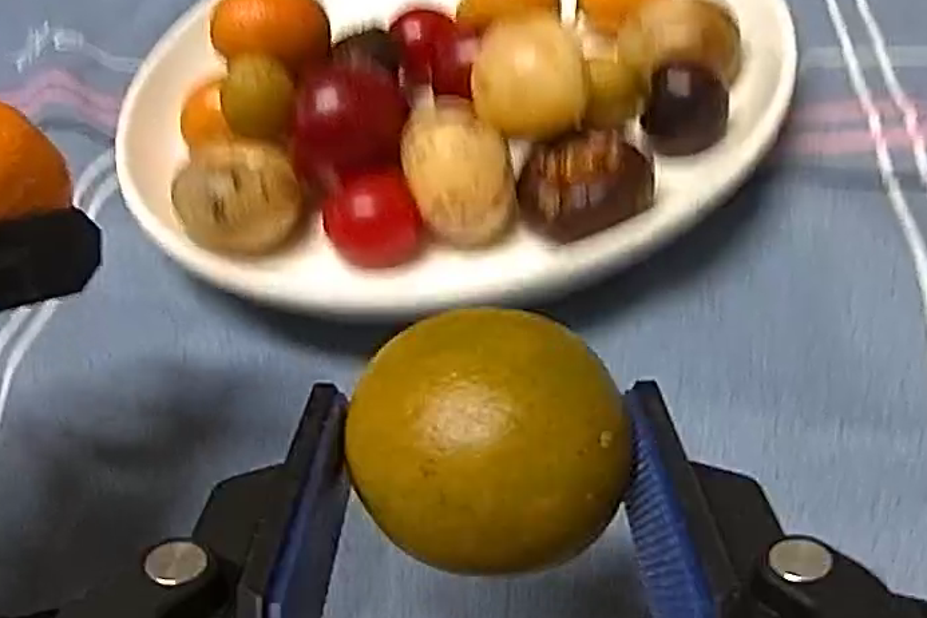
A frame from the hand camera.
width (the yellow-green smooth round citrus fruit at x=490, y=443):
3.8 cm
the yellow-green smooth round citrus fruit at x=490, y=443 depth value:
9.8 cm
